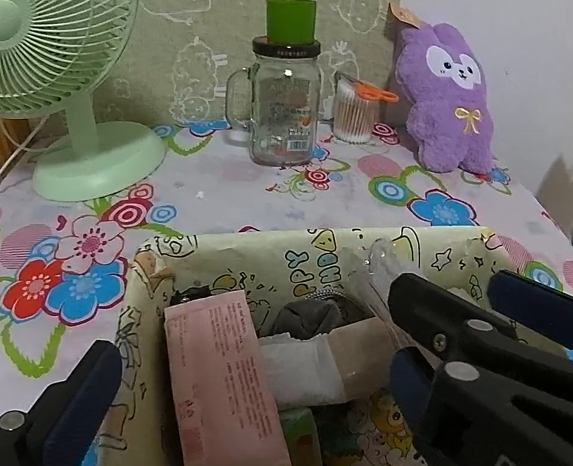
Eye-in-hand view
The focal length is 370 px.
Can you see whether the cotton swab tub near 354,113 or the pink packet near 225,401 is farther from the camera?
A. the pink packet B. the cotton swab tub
B. the cotton swab tub
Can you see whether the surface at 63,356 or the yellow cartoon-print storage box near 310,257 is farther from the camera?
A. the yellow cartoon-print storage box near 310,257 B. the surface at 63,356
B. the surface at 63,356
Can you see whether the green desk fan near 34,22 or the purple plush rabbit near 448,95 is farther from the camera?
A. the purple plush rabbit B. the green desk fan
A. the purple plush rabbit
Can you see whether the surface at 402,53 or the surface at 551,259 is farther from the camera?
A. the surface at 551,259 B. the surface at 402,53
B. the surface at 402,53
